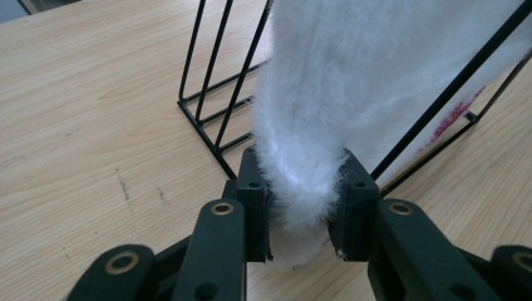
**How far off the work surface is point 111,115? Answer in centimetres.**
0.0cm

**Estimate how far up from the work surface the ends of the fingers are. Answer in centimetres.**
7.5cm

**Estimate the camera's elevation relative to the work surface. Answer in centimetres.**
17.4cm

